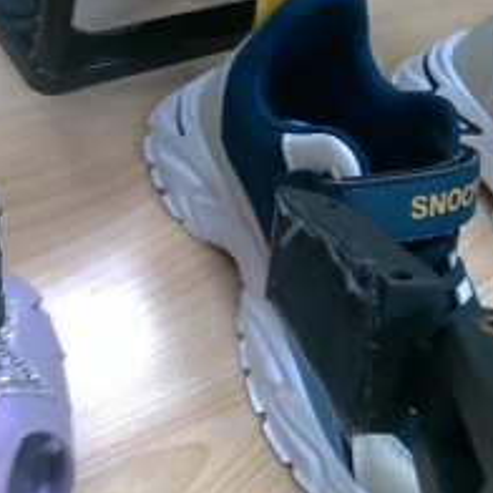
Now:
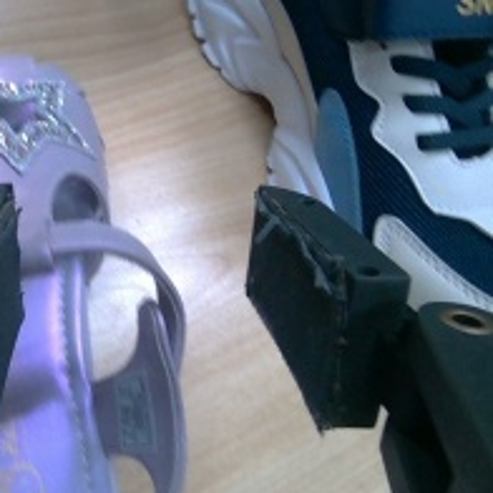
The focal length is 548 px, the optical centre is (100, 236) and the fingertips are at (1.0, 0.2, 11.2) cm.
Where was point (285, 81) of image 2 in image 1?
[246, 242]
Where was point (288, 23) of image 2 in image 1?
[242, 191]
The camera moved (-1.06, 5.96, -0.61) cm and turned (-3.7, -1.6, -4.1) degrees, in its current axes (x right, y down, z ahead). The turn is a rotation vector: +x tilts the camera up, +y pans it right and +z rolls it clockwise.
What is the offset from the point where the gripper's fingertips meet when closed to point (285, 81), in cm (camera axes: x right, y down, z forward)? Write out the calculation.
Match in image 1: (246, 242)
Lens distortion: small
With the camera's turn undone = (246, 242) rotated by (3.7, 1.6, 4.1) degrees = (263, 218)
Shift in y = 218 - 81 = 137 px
Pixels from centre = 218 - 236 = -18 px
Depth = (focal length × move down - pixels from centre × move ahead) / shift = (548 × 5.96 - (-18) × (-0.61)) / 137 = (3266.08 - 10.98) / 137 = 3255.1 / 137 = 23.8 cm
Right of the camera = (x - centre x) × depth / focal length = (285 - 100) × 23.8 / 548 = 8.0 cm
Down from the camera = (y - centre y) × depth / focal length = (81 - 236) × 23.8 / 548 = -6.7 cm
From the fingertips = (right, down, depth) - fingertips = (8.0, -6.7, 23.8) - (1.0, 0.2, 11.2) = (7.0, -6.9, 12.6) cm
Between the fingers? no
